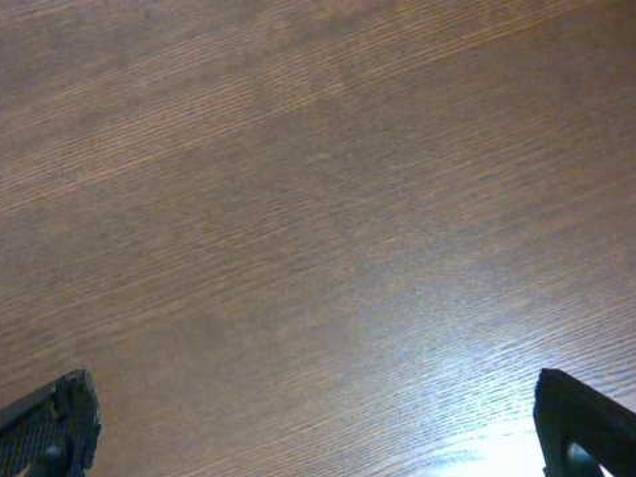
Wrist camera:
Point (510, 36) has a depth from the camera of twelve inches.
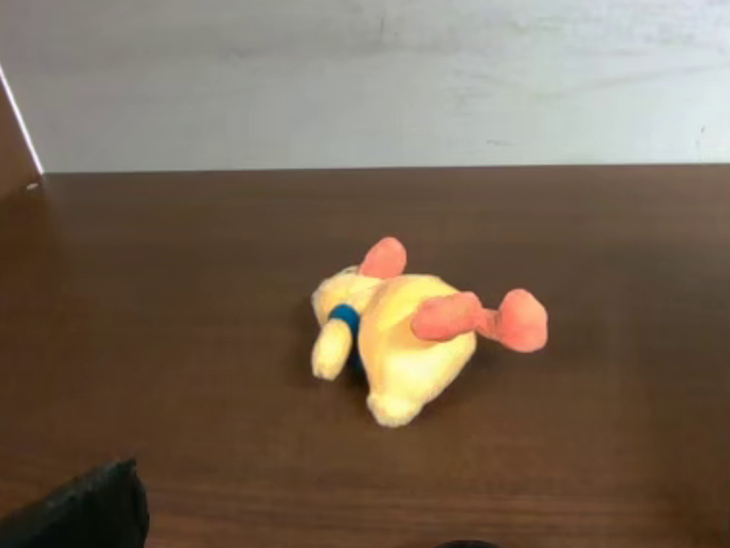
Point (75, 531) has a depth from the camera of three inches.
